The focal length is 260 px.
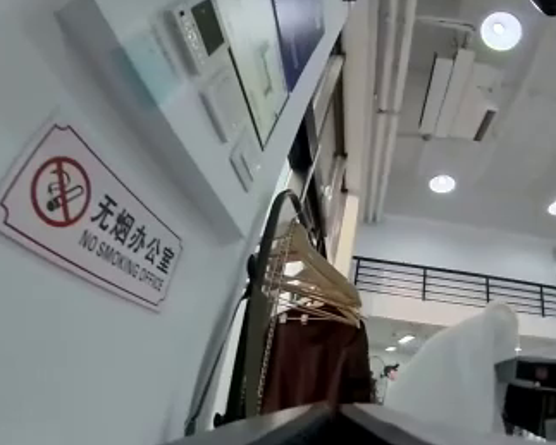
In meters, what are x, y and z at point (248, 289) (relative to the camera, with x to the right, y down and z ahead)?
(-0.057, 0.124, 0.480)

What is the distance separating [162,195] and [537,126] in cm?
551.2

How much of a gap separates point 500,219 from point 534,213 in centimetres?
84.8

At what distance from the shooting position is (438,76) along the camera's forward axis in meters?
3.34

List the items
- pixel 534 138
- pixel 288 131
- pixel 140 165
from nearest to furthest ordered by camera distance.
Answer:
pixel 140 165 → pixel 288 131 → pixel 534 138

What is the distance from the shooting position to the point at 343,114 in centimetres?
375.0

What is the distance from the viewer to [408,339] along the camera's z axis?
4807mm

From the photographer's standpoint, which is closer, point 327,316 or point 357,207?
point 327,316

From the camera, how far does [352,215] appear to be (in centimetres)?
480.1

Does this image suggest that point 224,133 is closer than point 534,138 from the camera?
Yes

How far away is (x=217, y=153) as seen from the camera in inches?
15.63

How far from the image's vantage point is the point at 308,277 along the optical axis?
30.65 inches

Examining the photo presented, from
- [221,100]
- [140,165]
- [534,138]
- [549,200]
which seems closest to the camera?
[140,165]

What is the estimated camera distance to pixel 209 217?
1.469 ft

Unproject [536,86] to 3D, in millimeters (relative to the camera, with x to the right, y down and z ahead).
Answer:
(3715, -2376, 2685)

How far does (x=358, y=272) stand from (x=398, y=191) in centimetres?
209.8

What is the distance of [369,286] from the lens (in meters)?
5.09

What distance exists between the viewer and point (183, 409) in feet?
1.20

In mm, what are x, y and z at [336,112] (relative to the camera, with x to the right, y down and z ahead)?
(776, -1589, 3606)

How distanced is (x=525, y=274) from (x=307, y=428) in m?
6.97

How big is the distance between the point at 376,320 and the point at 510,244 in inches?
152.19

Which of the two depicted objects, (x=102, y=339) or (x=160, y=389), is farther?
(x=160, y=389)

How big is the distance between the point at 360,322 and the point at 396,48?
3522 millimetres
